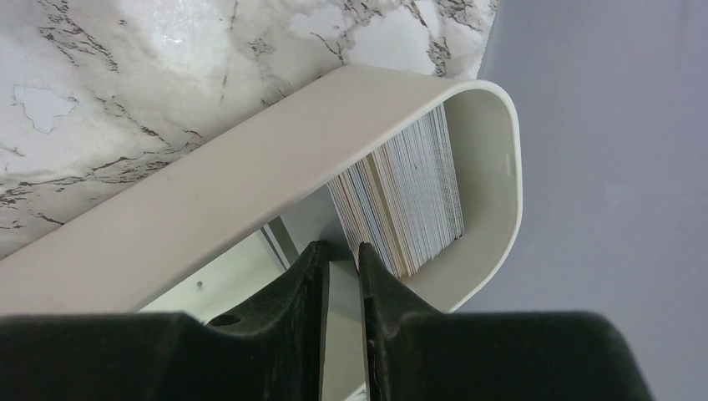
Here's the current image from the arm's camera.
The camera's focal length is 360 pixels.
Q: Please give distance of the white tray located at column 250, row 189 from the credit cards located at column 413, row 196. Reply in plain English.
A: The white tray located at column 250, row 189 and the credit cards located at column 413, row 196 sit about 75 mm from each other.
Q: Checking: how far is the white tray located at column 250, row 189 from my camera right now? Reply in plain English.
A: The camera's distance to the white tray located at column 250, row 189 comes out to 114 mm.
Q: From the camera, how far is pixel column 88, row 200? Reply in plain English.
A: The camera is separated from pixel column 88, row 200 by 141 mm.
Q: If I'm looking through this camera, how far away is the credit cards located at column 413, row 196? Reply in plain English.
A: From the lens, the credit cards located at column 413, row 196 are about 161 mm away.
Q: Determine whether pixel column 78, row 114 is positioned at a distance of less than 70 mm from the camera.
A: No
